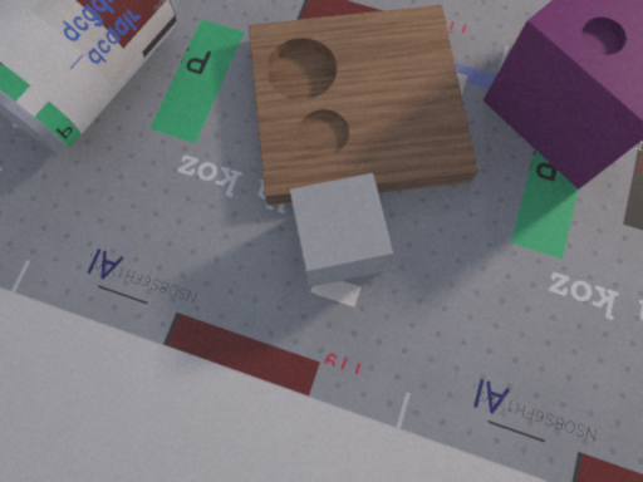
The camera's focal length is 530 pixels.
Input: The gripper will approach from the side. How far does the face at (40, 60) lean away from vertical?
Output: about 54°
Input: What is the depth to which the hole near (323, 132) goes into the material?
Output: about 0.5 cm
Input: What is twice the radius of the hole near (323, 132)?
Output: about 3.0 cm
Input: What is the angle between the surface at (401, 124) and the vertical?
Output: about 90°
